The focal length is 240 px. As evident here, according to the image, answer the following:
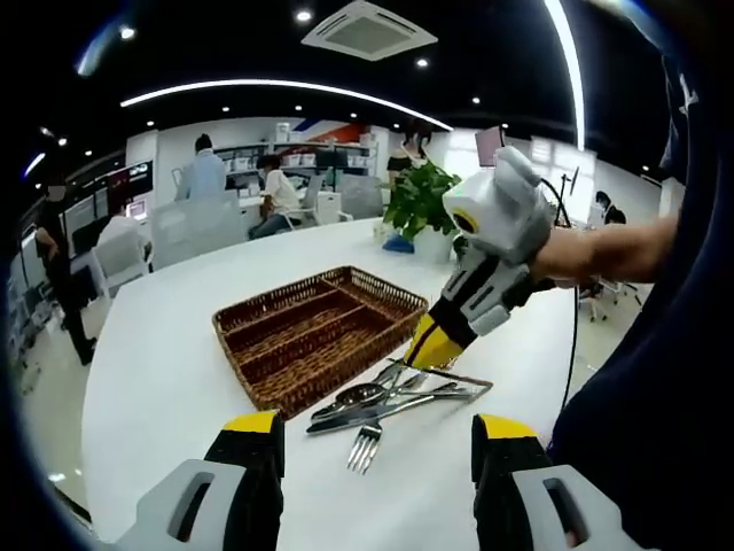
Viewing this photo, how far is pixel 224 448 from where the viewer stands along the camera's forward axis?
0.200 feet

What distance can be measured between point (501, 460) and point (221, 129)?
562.8 cm

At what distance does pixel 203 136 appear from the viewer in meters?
1.45

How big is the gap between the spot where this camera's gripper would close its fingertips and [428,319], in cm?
11.0

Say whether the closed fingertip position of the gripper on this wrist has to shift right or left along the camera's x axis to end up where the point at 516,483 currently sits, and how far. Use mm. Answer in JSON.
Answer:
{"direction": "right", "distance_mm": 45}

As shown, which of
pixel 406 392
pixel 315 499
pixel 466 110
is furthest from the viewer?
pixel 466 110

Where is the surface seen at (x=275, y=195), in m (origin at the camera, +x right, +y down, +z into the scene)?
(-1.057, -1.013, 2.141)

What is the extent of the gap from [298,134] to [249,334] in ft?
17.08

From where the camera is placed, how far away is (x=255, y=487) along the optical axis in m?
0.05

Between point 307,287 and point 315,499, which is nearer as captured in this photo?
point 315,499

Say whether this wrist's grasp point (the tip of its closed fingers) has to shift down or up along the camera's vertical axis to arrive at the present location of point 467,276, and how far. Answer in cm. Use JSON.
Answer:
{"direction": "up", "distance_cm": 6.9}

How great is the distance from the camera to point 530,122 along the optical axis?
115.17 inches

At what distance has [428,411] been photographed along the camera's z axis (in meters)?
0.30

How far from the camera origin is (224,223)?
2.914ft

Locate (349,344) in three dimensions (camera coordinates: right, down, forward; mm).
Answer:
(-53, 84, 405)

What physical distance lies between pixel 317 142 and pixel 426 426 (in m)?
5.45

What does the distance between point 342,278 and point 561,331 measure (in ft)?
1.85

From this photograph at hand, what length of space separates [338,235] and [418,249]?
0.39 m

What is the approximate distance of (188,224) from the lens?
2.532 feet

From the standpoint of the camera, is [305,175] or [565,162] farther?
[305,175]

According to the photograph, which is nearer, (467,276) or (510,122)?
(467,276)

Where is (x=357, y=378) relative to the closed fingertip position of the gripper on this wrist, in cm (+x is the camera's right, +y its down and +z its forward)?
(-3.2, 7.3, 22.5)

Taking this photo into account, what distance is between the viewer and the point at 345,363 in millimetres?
321

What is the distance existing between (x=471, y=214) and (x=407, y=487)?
0.27m

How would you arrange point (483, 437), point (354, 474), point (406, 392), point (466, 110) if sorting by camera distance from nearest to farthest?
1. point (483, 437)
2. point (354, 474)
3. point (406, 392)
4. point (466, 110)

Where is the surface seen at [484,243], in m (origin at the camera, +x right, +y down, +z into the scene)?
(0.085, -0.042, 0.182)

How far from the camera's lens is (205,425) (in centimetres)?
23.0
